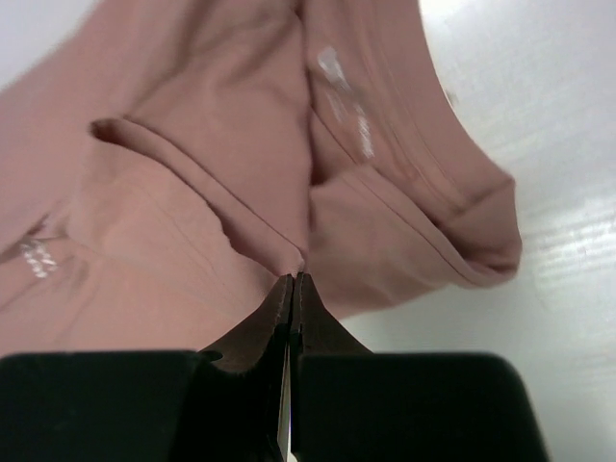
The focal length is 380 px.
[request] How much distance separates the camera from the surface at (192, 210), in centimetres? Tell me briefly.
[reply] Somewhere near 22.5 cm.
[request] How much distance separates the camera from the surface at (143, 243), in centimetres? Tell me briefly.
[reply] Somewhere near 23.9 cm.
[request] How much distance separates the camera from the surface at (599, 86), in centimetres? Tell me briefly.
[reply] Somewhere near 14.9 cm.
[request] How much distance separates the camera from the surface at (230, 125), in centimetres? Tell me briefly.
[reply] Somewhere near 20.5 cm.
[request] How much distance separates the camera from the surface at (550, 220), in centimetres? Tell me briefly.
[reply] Somewhere near 17.1 cm.
